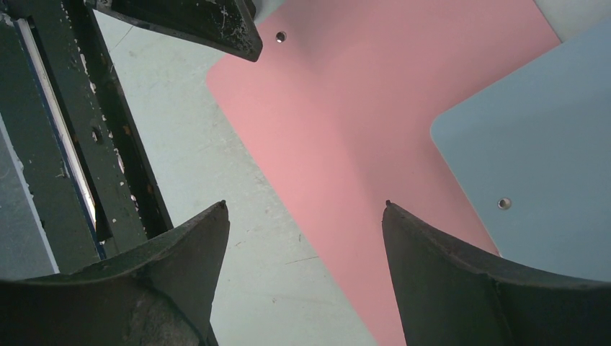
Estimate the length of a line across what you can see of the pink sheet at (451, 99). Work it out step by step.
True size ≈ 21.9 cm
Endpoints: (289, 211), (552, 30)
Size in the image = √((552 - 289)² + (211 - 30)²) = 319 px
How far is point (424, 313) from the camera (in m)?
0.096
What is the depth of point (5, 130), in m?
0.320
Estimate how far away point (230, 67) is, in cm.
24.8
